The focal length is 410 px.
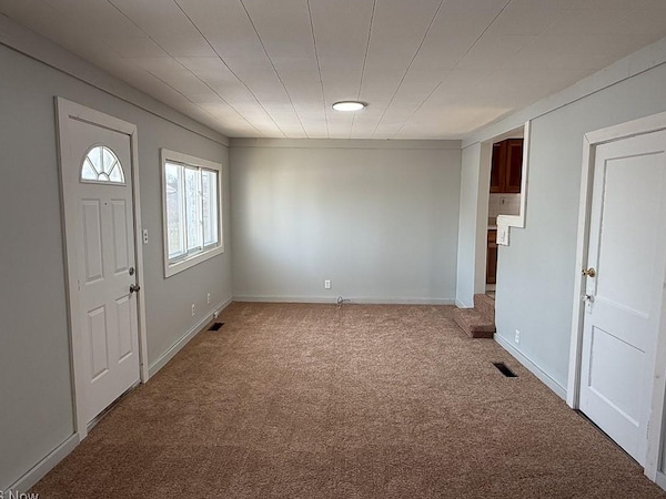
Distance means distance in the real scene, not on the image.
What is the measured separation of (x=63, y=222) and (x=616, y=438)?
3599mm

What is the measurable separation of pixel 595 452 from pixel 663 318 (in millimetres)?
934

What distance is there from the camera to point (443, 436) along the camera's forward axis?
8.66 feet

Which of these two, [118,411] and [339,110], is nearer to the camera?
[118,411]

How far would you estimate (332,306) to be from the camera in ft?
19.3

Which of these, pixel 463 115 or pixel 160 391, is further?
pixel 463 115

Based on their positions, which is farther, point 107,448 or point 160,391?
point 160,391

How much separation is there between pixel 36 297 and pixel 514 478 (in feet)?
9.03

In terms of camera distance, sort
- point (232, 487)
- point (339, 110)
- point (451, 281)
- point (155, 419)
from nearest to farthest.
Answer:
point (232, 487) < point (155, 419) < point (339, 110) < point (451, 281)

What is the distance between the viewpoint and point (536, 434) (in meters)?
2.68

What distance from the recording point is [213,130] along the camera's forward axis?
16.6 ft

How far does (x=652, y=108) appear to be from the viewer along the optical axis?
2.28 meters

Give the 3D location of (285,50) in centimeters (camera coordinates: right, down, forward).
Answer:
(-27, -113, 228)

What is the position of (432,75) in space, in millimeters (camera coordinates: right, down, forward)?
(673, -1180, 2760)

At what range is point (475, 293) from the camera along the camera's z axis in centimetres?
536

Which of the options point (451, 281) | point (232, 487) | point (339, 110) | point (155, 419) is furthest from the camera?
point (451, 281)

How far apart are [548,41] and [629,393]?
209 centimetres

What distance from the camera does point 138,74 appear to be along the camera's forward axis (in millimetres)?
2771

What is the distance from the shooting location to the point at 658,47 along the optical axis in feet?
7.15

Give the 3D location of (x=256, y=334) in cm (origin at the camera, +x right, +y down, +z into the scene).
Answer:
(-87, 97, 462)

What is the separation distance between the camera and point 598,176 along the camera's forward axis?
8.99ft

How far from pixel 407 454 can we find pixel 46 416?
207 centimetres

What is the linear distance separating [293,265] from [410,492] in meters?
4.16
